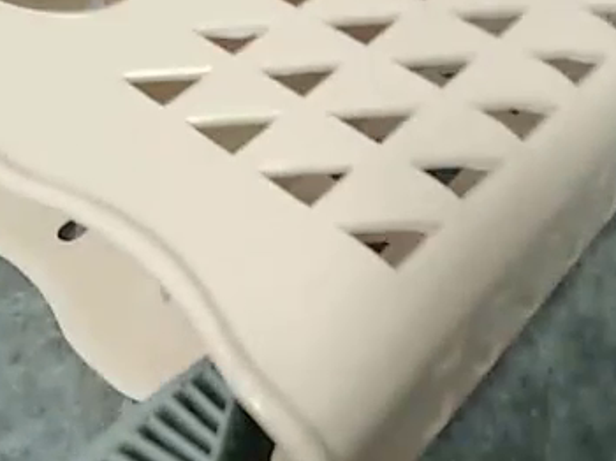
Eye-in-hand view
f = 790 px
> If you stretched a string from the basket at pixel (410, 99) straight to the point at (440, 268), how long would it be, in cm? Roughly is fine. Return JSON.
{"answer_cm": 3}
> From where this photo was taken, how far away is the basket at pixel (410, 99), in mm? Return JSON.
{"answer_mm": 133}
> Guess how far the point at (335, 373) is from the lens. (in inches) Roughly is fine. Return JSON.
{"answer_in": 4}
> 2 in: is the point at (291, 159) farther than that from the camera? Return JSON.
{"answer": true}
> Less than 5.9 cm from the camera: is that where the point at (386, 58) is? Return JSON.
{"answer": false}
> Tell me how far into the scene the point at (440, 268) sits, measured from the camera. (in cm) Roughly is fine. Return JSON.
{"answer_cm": 11}
